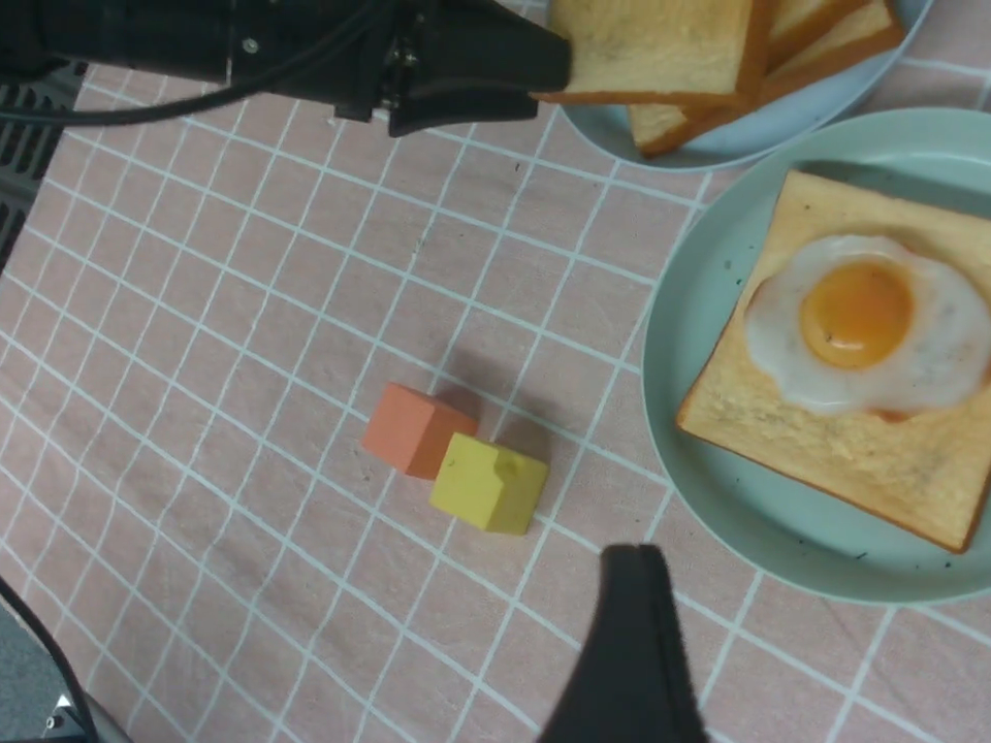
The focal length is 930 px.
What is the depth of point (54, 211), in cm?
72.2
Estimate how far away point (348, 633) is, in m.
0.47
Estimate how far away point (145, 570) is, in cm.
56.8
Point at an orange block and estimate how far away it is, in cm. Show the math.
Position in the image: (415, 424)
Edge pixels: (400, 469), (435, 399)
Apparent size = √((435 − 400)² + (469 − 399)²) = 78 px
True size ≈ 3.6 cm
Distance from the camera = focal length × true size / apparent size = 930 × 3.6 / 78 = 42.9 cm
